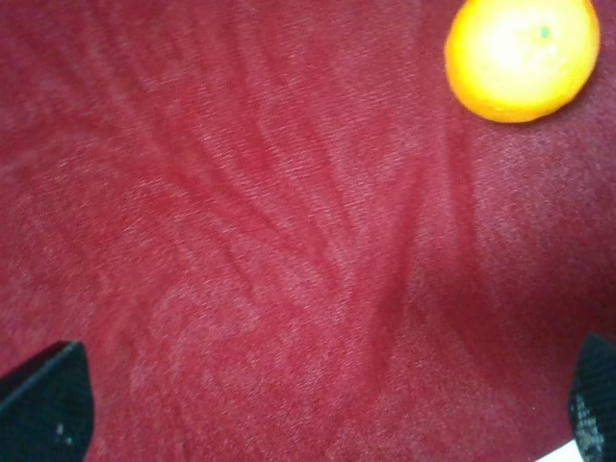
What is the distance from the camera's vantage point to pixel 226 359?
0.362m

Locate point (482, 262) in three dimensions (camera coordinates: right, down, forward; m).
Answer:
(0.108, 0.021, 0.362)

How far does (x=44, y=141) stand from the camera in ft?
1.168

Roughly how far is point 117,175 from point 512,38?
234mm

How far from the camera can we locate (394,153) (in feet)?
1.177

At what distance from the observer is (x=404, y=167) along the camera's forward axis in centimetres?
35.9

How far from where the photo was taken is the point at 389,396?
1.196ft

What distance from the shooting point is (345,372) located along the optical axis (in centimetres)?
36.3

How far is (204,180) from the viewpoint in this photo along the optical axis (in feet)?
1.174

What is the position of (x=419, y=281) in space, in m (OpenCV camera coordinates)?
(0.069, 0.033, 0.362)

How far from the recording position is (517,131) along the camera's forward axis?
35.8 centimetres

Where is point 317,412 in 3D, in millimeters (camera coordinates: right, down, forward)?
(6, 114, 364)

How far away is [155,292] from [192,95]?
12.2 centimetres

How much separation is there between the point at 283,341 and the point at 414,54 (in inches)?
7.57

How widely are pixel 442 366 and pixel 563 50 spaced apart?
7.58 inches

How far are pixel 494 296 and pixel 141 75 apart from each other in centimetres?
25.3

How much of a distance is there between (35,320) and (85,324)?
0.099 ft

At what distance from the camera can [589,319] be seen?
1.190ft
